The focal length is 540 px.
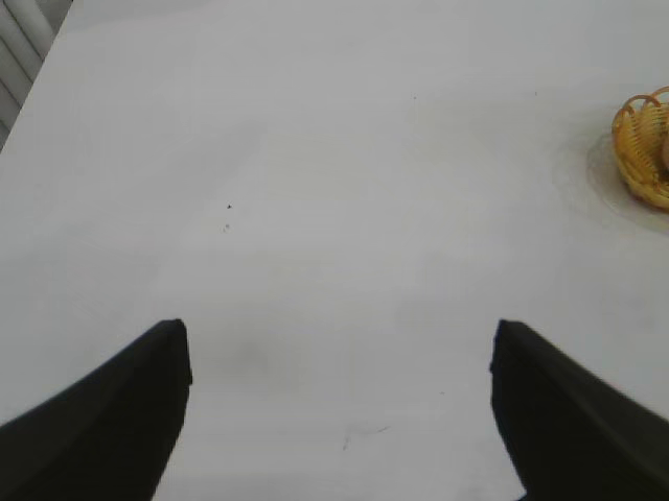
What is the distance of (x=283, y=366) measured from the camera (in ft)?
1.147

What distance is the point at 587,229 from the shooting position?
418mm

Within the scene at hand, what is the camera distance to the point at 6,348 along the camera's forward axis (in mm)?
354

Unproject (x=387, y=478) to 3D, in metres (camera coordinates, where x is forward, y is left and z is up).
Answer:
(0.313, -0.027, -0.140)

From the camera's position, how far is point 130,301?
0.374 m

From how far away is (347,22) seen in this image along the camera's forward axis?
56.6cm

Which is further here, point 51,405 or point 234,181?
point 234,181

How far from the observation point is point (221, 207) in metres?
0.423

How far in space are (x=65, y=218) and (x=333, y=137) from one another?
0.733 feet

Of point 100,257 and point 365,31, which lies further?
point 365,31

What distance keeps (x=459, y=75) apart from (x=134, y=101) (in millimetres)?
304

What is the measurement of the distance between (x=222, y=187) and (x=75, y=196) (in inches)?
4.44

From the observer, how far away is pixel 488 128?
480 millimetres

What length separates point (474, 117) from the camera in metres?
0.488

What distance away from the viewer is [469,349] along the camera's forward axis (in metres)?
0.359

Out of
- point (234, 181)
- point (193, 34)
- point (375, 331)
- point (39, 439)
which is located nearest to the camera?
point (39, 439)

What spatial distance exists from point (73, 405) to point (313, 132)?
406 mm

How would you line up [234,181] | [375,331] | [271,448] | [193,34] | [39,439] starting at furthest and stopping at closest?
[193,34] > [234,181] > [375,331] > [271,448] > [39,439]

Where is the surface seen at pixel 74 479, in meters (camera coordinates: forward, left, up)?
(0.074, 0.036, -0.033)

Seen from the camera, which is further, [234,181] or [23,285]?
[234,181]

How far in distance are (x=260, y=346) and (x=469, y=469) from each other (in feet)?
0.488

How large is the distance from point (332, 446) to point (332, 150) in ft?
0.793

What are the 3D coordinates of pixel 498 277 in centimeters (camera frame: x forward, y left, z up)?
(39.2, -11.4, -2.9)
